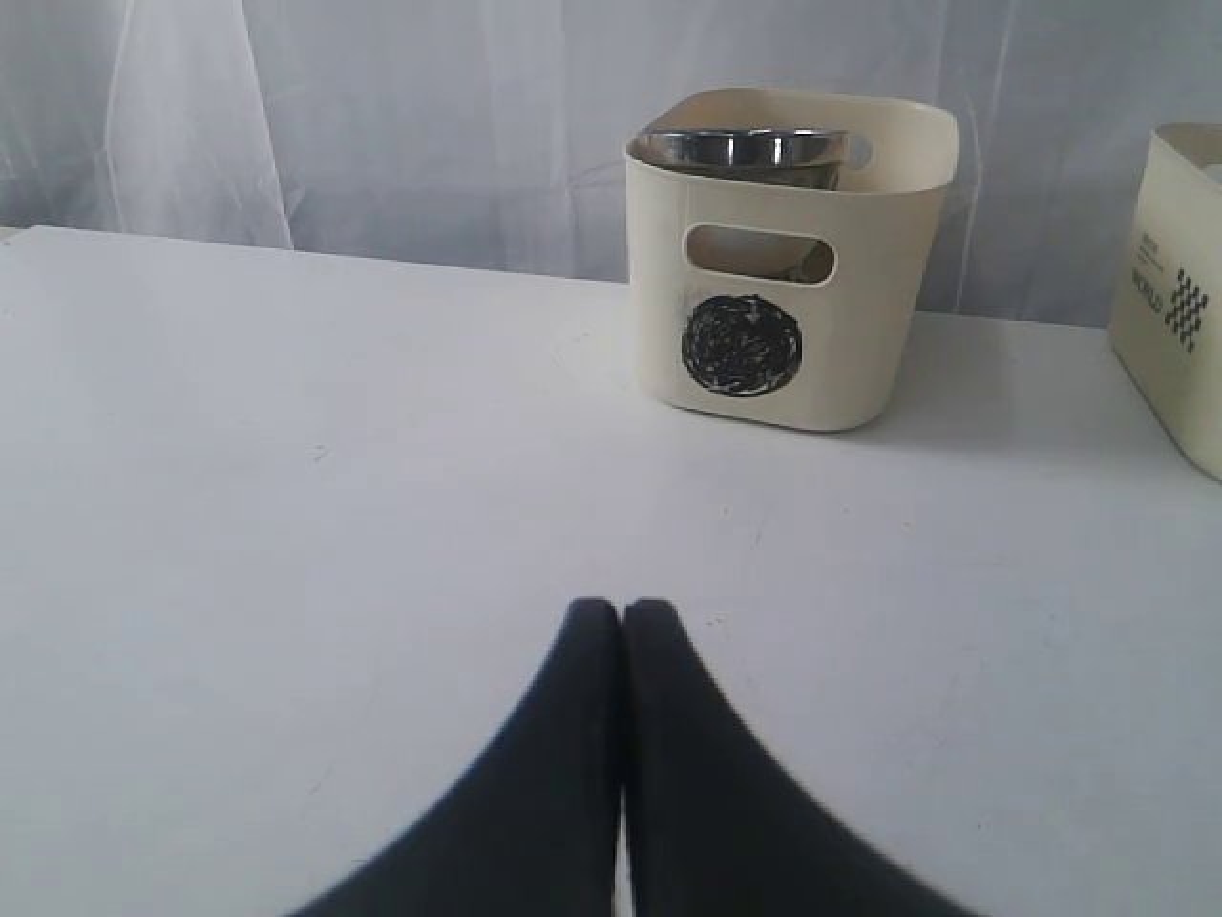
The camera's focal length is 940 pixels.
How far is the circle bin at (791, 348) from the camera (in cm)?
56.8
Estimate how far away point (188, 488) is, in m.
0.517
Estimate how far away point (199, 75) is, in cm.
88.2
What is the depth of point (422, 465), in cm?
54.6
